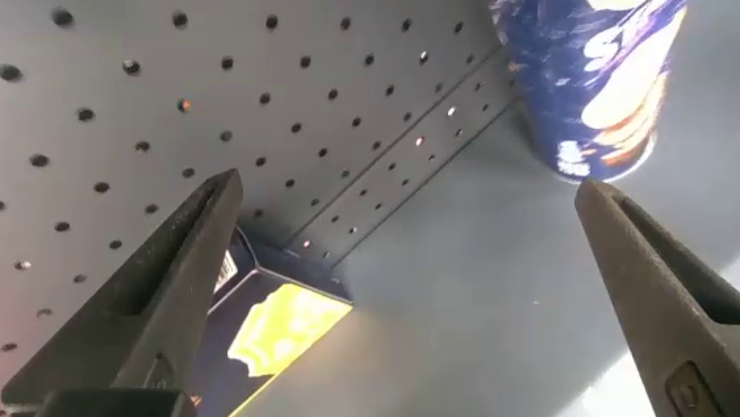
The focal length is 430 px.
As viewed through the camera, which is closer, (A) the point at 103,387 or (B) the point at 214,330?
(A) the point at 103,387

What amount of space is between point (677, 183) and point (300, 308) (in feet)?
0.754

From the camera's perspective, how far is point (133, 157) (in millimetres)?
183

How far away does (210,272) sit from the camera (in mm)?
105

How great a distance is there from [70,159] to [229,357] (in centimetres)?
13.8

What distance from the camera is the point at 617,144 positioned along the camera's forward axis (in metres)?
0.220

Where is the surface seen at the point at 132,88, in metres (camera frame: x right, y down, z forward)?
(-0.092, -0.046, 0.165)

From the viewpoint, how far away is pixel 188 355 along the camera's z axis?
0.304 feet

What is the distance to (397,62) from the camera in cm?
22.3

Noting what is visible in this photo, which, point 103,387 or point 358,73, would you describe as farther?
point 358,73

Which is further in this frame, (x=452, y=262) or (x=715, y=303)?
(x=452, y=262)

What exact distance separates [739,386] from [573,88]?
14.6 centimetres

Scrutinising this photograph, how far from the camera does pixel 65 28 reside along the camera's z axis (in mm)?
142

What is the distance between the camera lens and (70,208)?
18.3 cm

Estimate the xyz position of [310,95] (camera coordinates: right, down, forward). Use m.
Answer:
(-0.029, -0.055, 0.209)

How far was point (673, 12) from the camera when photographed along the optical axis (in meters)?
0.158

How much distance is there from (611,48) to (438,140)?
13.0 cm

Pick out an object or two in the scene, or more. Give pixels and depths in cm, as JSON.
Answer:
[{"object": "blue box", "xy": [283, 326], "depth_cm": 25.9}]
